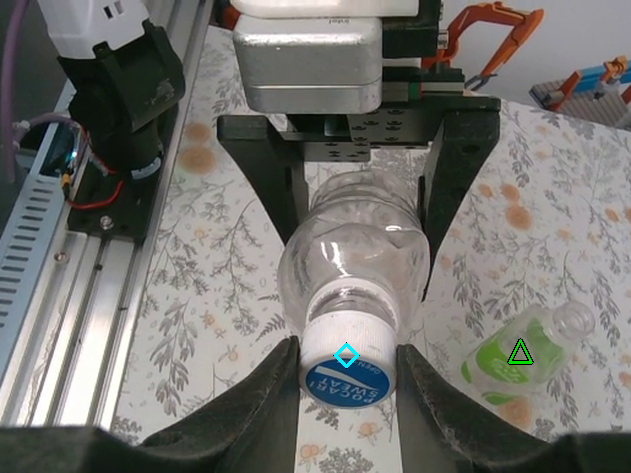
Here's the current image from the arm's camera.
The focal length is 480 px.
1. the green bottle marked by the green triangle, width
My estimate is 5.9 cm.
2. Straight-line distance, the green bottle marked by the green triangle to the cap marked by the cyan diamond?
29.9 cm or so.
